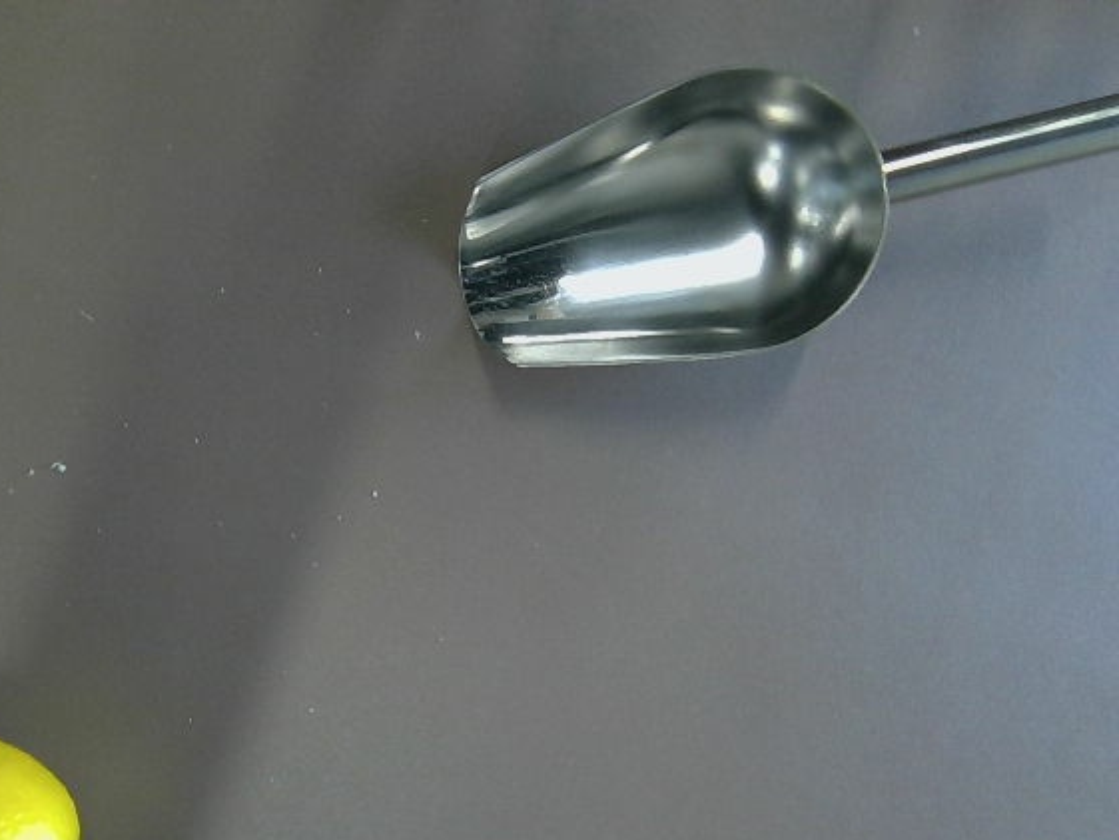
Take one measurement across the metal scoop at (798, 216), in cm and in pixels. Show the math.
Real size ≈ 8.9 cm
Endpoints: (743, 70), (835, 314)
Size in the image = √((835 − 743)² + (314 − 70)²) = 261 px
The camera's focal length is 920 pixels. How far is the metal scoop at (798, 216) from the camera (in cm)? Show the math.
Depth = focal length × real size / size in the image = 920 × 8.9 / 261 = 31.4 cm
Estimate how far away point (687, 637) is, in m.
0.360
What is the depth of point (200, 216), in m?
0.348
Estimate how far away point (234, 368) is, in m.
0.350
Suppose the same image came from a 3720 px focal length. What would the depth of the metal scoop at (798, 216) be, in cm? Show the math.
Depth = focal length × real size / size in the image = 3720 × 8.9 / 261 = 126.9 cm
